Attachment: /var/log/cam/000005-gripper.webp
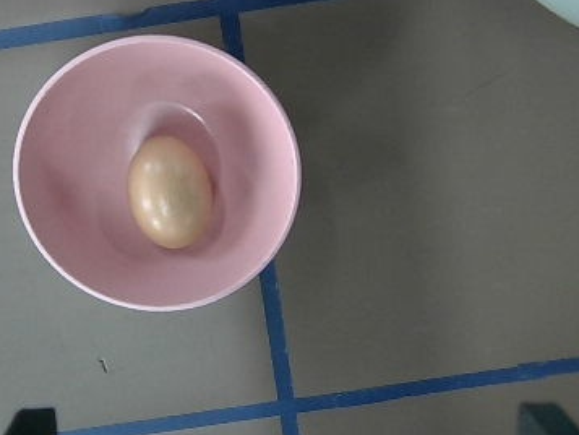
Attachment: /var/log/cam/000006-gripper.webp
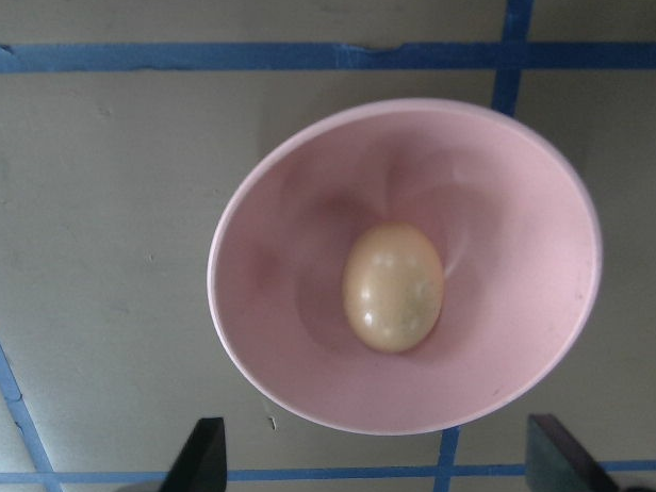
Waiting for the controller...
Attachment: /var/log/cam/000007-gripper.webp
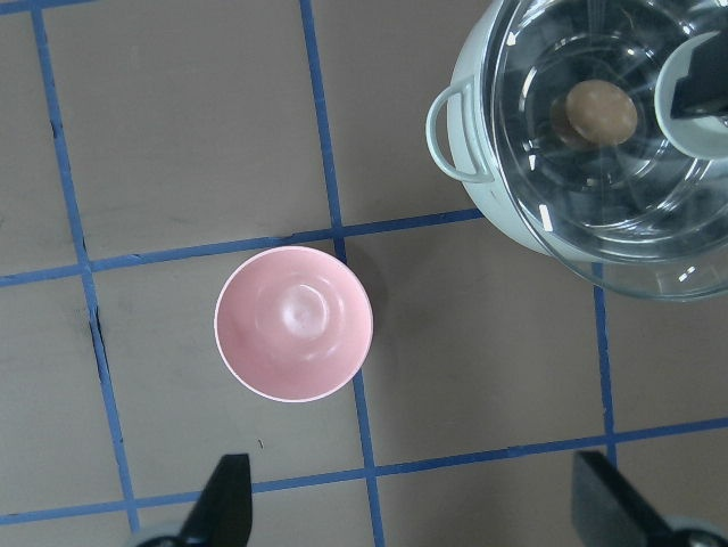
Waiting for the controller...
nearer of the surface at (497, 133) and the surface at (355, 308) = the surface at (497, 133)
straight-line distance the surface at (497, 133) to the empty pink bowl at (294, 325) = 10.0 inches
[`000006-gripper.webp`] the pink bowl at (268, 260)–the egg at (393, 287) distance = 2.0 inches
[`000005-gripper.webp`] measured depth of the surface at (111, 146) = 15.2 inches
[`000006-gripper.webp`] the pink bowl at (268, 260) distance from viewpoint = 7.9 inches
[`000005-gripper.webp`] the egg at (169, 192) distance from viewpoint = 14.5 inches
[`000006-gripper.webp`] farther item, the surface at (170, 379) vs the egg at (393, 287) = the surface at (170, 379)
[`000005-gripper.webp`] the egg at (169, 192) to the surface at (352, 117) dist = 4.2 inches
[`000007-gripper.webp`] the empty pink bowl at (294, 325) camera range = 19.5 inches
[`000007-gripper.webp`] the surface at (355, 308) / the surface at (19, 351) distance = 12.9 inches
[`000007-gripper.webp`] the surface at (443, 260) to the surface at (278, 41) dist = 9.8 inches
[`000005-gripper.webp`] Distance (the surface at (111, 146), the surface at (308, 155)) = 4.2 inches
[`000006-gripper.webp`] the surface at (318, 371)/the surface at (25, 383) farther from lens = the surface at (25, 383)
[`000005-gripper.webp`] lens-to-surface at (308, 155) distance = 16.0 inches
